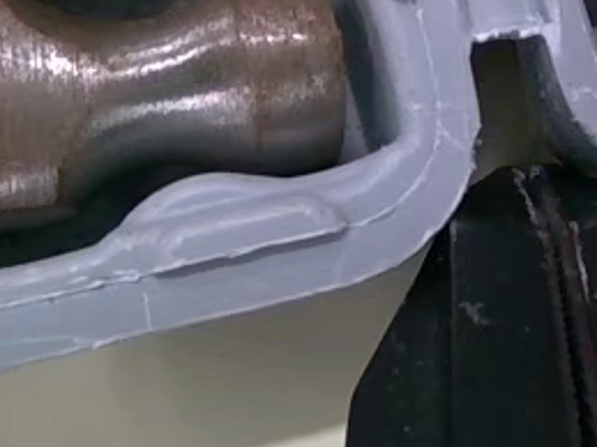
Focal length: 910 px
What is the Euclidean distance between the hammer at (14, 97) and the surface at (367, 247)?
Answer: Roughly 3.3 cm in a straight line.
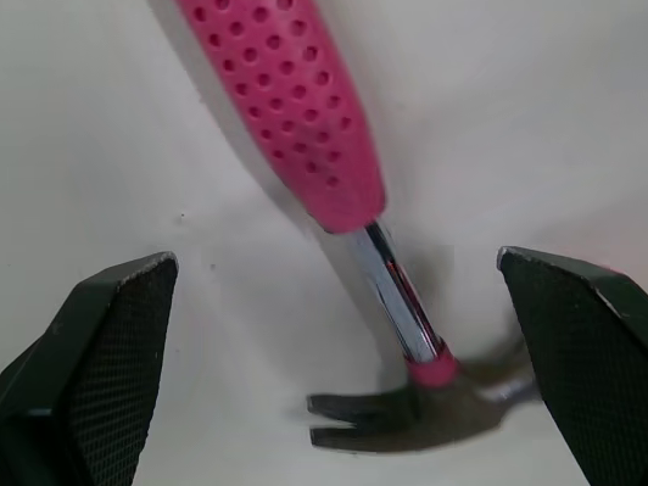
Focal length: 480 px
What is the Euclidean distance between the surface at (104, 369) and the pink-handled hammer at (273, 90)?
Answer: Roughly 5.1 cm in a straight line.
